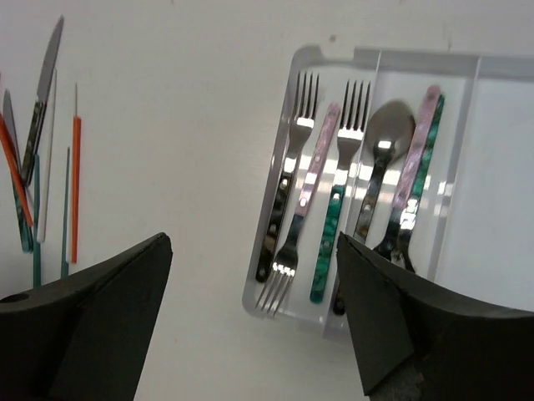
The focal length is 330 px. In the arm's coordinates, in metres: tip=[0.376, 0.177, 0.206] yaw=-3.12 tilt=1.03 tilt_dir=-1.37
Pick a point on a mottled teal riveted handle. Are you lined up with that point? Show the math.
Mottled teal riveted handle: at (338, 190)
Spot straight below the gripper: (314, 243)
Offset right in the picture ≈ 0.025 m
Offset up in the picture ≈ 0.051 m
Picture right, in the arm's axes = (cos(yaw), sin(yaw)) = (cos(-3.12), sin(-3.12)) = (-1.000, -0.022)
Picture up, in the arm's axes = (-sin(yaw), cos(yaw)) = (0.022, -1.000)
Move = offset right * picture right + offset up * picture up = 0.025 * (-1.000, -0.022) + 0.051 * (0.022, -1.000) = (-0.024, -0.052) m
Target = tip + move = (0.376, 0.177) + (-0.024, -0.052) = (0.352, 0.125) m
Distance to move = sqrt((-0.024)^2 + (-0.052)^2) = 0.057 m
Lined up (within 0.02 m)? 0.057 >= 0.02, so no
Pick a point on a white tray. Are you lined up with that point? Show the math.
White tray: at (488, 91)
Spot straight below the gripper: (314, 243)
Offset right in the picture ≈ 0.160 m
Offset up in the picture ≈ 0.138 m
Picture right, in the arm's axes = (cos(yaw), sin(yaw)) = (cos(-3.12), sin(-3.12)) = (-1.000, -0.022)
Picture up, in the arm's axes = (-sin(yaw), cos(yaw)) = (0.022, -1.000)
Move = offset right * picture right + offset up * picture up = 0.160 * (-1.000, -0.022) + 0.138 * (0.022, -1.000) = (-0.157, -0.142) m
Target = tip + move = (0.376, 0.177) + (-0.157, -0.142) = (0.219, 0.035) m
Distance to move = sqrt((-0.157)^2 + (-0.142)^2) = 0.212 m
Lined up (within 0.02 m)? 0.212 >= 0.02, so no
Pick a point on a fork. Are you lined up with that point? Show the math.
Fork: at (304, 108)
Spot straight below the gripper: (314, 243)
Offset right in the picture ≈ -0.007 m
Offset up in the picture ≈ 0.137 m
Picture right, in the arm's axes = (cos(yaw), sin(yaw)) = (cos(-3.12), sin(-3.12)) = (-1.000, -0.022)
Picture up, in the arm's axes = (-sin(yaw), cos(yaw)) = (0.022, -1.000)
Move = offset right * picture right + offset up * picture up = -0.007 * (-1.000, -0.022) + 0.137 * (0.022, -1.000) = (0.010, -0.137) m
Target = tip + move = (0.376, 0.177) + (0.010, -0.137) = (0.386, 0.040) m
Distance to move = sqrt(0.010^2 + (-0.137)^2) = 0.137 m
Lined up (within 0.02 m)? 0.137 >= 0.02, so no
